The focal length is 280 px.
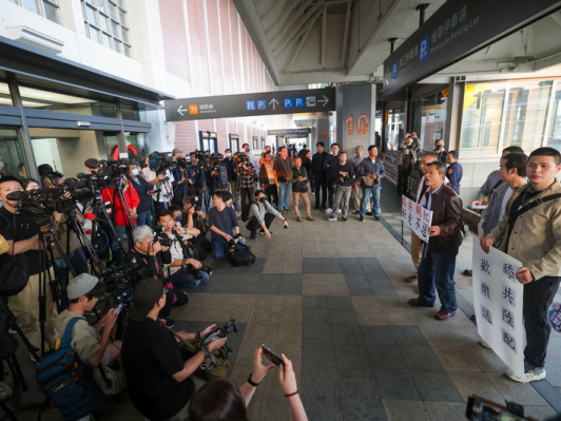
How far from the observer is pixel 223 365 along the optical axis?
238 centimetres

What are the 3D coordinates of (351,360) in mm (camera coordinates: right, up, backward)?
(734, -1553, -2971)

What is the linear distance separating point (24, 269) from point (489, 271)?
4.57 metres

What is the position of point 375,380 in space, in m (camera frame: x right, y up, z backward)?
(0.90, -1.61, -2.72)

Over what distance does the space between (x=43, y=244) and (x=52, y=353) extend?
123 cm

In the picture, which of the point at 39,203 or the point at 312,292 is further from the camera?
the point at 312,292

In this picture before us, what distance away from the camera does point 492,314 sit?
281 centimetres

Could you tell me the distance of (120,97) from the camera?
6.40m

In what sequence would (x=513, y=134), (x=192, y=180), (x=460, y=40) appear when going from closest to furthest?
(x=460, y=40)
(x=192, y=180)
(x=513, y=134)

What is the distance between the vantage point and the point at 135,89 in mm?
6579

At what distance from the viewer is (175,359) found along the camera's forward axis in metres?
1.91

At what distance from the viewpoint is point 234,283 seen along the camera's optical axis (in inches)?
185

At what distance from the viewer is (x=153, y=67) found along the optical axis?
7.74 metres

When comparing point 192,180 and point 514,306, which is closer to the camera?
point 514,306

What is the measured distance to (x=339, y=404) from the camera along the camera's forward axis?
8.12ft

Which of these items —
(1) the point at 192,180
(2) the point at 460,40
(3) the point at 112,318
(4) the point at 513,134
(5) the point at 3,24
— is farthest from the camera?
(4) the point at 513,134

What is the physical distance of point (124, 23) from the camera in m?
7.50

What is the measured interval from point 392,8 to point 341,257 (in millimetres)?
4778

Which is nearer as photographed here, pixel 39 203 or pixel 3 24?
pixel 39 203

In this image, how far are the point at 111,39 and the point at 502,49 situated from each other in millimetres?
9646

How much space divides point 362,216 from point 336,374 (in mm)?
5552

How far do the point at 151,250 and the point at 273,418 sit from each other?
2.22 meters

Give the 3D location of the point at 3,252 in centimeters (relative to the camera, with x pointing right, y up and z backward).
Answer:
(-265, -40, -266)
